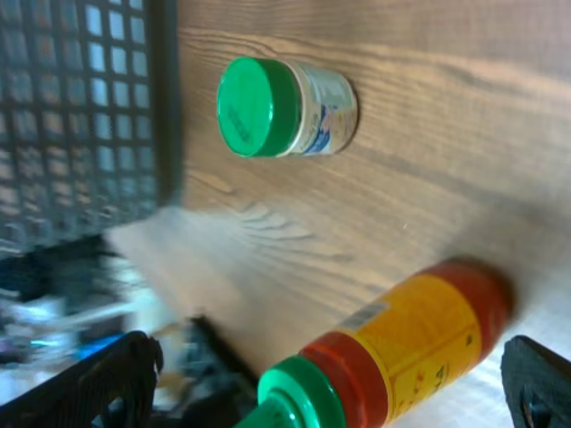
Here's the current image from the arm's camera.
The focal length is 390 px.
Should someone behind the camera, looking the same way, grab the bottle seen at (421, 334) with their right or left hand to avoid reaching across their body?
Answer: right
If this photo were rotated 90 degrees clockwise, would the jar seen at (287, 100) end up above or below the bottle seen at (421, 334)?
Answer: above
Would you disagree or agree with calling it a mistake to say the green cap seen at (258, 93) is left of the gripper from the camera's view?
Answer: disagree
